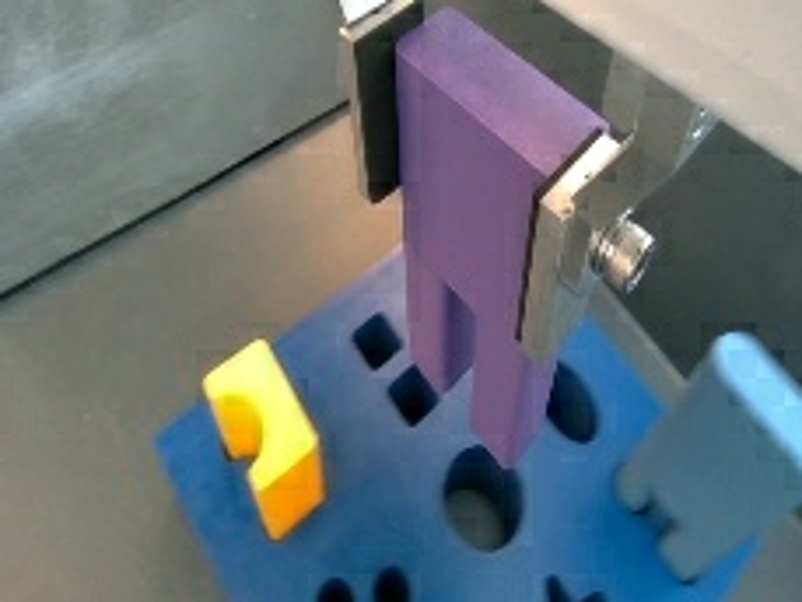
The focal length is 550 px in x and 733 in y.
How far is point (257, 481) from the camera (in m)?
0.220
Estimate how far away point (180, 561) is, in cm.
29.8
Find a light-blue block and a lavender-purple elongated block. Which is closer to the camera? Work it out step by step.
Light-blue block: at (744, 446), depth ≈ 21.2 cm
Lavender-purple elongated block: at (481, 127), depth ≈ 11.9 cm
Depths: 11.9 < 21.2
Closer: lavender-purple elongated block
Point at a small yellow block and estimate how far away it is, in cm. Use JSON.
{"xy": [257, 411], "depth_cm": 23.6}
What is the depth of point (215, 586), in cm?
29.6
